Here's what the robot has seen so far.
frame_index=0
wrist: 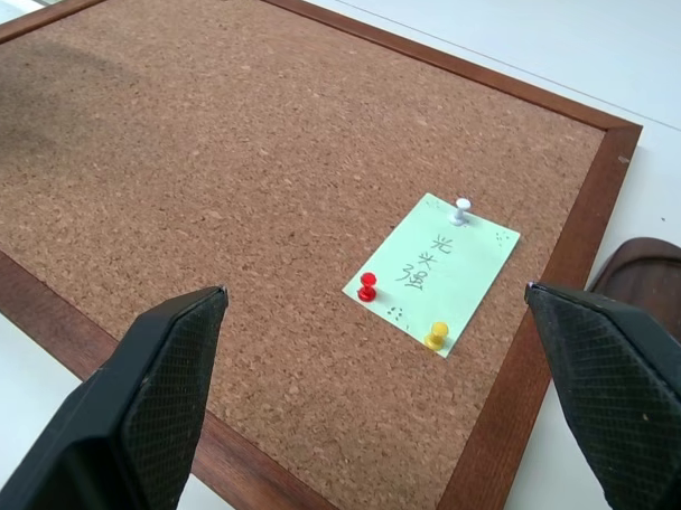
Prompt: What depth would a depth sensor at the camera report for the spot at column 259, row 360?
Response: 16.6 cm

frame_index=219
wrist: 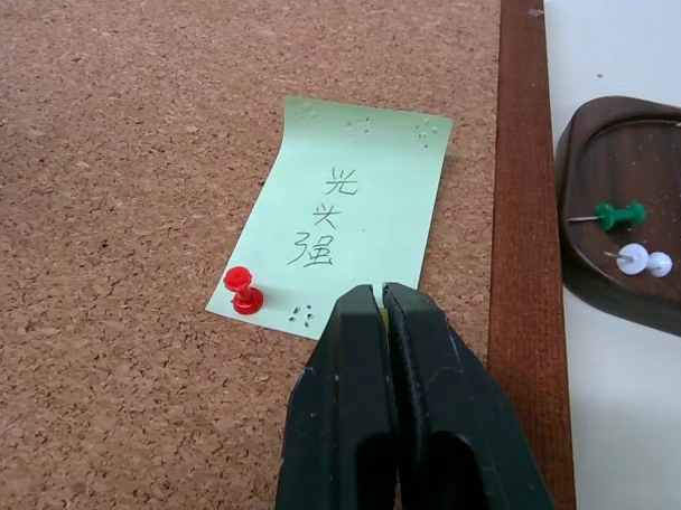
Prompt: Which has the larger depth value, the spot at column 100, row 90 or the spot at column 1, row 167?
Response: The spot at column 100, row 90

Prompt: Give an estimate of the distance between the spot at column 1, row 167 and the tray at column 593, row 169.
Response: 19.1 cm

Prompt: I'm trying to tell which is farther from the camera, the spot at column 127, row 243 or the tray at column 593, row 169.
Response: The tray at column 593, row 169

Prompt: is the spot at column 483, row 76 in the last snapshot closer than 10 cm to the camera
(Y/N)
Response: N

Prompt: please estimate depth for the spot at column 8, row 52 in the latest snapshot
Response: 17.3 cm

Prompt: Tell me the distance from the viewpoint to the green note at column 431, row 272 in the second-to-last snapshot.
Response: 19.6 cm

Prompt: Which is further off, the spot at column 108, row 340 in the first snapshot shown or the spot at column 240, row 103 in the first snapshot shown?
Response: The spot at column 240, row 103 in the first snapshot shown

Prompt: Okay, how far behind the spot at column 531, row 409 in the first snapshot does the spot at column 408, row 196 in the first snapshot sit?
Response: 6.6 cm

